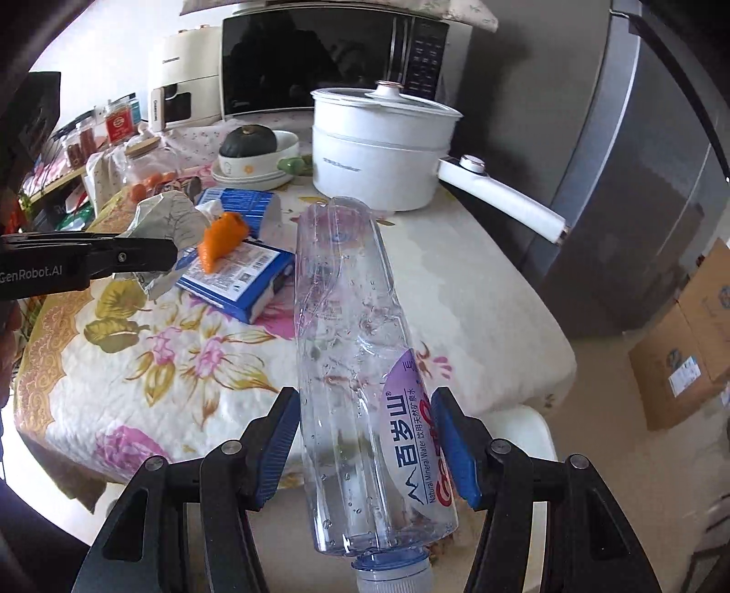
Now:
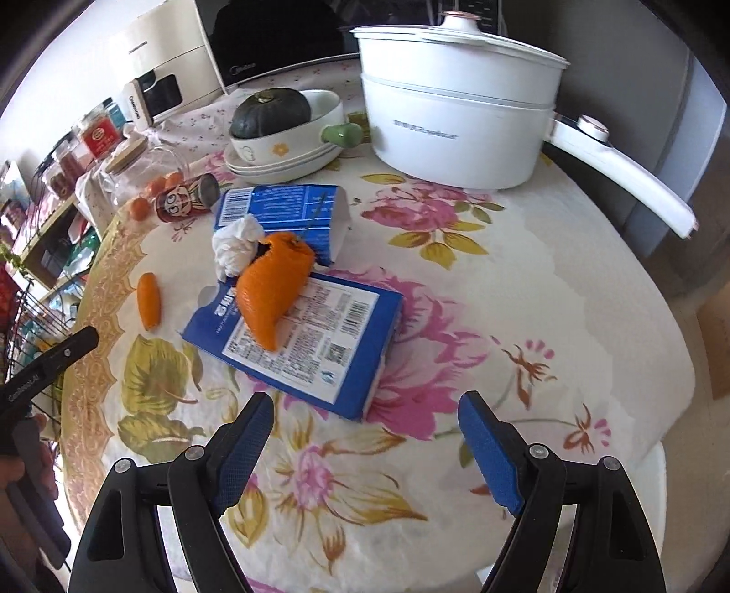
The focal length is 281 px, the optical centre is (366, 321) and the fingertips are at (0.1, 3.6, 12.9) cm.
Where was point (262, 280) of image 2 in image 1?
[213, 233]
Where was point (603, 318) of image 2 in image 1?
[459, 295]
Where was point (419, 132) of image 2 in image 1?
[336, 166]
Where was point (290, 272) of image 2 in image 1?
[232, 234]
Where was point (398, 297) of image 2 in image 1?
[291, 255]
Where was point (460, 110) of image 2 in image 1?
[363, 152]
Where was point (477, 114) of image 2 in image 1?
[375, 154]
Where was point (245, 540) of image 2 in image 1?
[151, 400]
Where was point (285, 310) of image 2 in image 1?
[223, 255]
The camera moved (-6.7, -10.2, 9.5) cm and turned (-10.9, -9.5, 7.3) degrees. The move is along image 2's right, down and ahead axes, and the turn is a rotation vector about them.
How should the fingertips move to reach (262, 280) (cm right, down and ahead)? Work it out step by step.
Match in image 1: (213, 233)
Lens distortion: too large to triangulate
Depth by eye: about 16.9 cm
Right of the camera: about -6.7 cm
Down from the camera: about -2.6 cm
Offset = (right, down, depth) - fingertips = (-6.7, -2.6, 16.9) - (0.1, 3.6, 12.9) = (-6.8, -6.2, 4.0) cm
Is that point where the fingertips would close? no
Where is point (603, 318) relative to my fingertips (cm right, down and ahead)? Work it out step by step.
Match in image 1: (459, 295)
Lens distortion: significant, but it mostly cancels in the depth
Corrected for the turn = (459, 295) rotated by (10.9, 9.5, -7.3) degrees = (511, 219)
Shift in y = 219 - 318 = -99 px
Pixels from centre = 219 - 321 = -102 px
Depth = (focal length * move down - pixels from centre * move ahead) / shift = (281 * (-10.2) - (-102) * 9.5) / (-99) = (-2866.2 - (-969)) / (-99) = -1897.2 / (-99) = 19.2 cm
Right of the camera: about 22.0 cm
Down from the camera: about -0.3 cm
Offset = (right, down, depth) - fingertips = (22.0, -0.3, 19.2) - (0.1, 3.6, 12.9) = (21.9, -3.9, 6.3) cm
Is that point where the fingertips would close? no
